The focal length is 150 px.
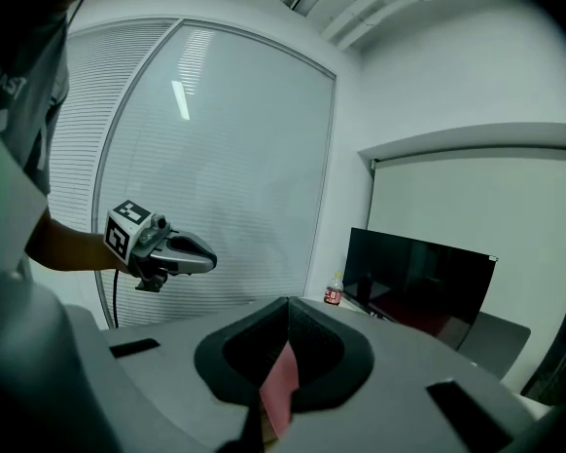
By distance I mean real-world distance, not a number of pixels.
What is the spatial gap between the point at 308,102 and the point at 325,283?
3.920 feet

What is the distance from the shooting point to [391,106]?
2.224 feet

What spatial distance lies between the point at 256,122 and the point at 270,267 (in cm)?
76.3

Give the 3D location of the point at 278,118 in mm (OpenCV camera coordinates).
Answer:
(-29, -587, 698)

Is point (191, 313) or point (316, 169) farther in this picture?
point (316, 169)

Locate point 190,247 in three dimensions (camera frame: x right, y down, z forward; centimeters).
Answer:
(-16.9, 3.8, 24.3)

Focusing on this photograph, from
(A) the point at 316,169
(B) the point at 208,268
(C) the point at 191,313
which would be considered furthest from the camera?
(A) the point at 316,169

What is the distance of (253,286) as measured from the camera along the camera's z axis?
750mm

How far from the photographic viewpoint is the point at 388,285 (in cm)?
51.0

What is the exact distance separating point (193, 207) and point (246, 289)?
19.07 inches

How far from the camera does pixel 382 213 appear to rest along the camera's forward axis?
0.881 meters

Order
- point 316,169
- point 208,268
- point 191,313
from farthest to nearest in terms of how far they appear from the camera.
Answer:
point 316,169
point 191,313
point 208,268

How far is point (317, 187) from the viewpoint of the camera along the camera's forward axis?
0.843m

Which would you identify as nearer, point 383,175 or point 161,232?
point 161,232

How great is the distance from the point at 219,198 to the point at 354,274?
760 mm

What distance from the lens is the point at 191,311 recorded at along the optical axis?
24.87 inches

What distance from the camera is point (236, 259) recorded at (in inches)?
27.60

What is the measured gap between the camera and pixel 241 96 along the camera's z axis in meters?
0.605

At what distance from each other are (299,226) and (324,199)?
231 millimetres

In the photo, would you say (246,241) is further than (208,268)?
Yes

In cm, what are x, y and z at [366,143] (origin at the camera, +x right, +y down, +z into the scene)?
(58.3, -59.2, 87.6)

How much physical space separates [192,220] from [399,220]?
1142mm

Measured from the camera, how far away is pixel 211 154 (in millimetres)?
598
